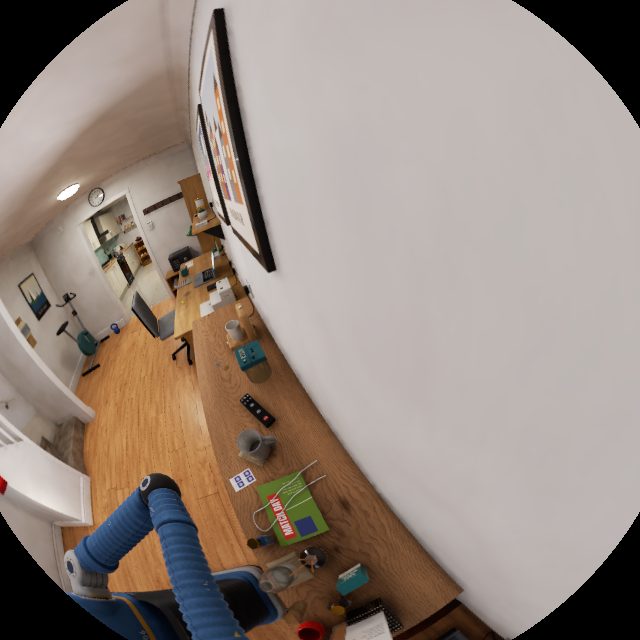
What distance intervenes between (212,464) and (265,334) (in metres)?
1.182

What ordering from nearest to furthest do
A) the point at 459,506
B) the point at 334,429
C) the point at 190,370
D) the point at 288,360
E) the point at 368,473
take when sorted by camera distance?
the point at 459,506, the point at 368,473, the point at 334,429, the point at 288,360, the point at 190,370

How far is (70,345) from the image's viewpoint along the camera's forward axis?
213.6 centimetres

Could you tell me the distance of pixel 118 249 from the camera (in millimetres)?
4510

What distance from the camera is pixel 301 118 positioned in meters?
0.129

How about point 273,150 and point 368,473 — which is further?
point 368,473

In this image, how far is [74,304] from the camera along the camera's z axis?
2.272 m

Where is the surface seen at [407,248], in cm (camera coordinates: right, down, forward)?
(4.8, -3.9, 11.3)

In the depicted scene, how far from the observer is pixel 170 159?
2.218 metres

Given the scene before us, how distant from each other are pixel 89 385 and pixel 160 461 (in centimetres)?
223.1

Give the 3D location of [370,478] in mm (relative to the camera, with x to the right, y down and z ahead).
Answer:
(140, 438, 504)

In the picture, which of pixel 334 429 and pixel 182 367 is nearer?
pixel 334 429

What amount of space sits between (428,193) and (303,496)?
0.717 metres

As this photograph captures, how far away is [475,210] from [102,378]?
390.0cm

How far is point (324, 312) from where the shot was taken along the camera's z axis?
278mm

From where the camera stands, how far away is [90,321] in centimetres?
259.9

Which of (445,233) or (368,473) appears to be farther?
(368,473)

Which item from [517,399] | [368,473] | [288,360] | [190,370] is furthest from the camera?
[190,370]

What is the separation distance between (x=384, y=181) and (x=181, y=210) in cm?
382.1

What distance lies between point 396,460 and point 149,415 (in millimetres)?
2417

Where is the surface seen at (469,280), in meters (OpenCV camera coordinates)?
(0.068, -0.018, 0.086)

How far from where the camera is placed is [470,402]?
11.0 centimetres

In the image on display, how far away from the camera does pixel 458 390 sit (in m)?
0.117
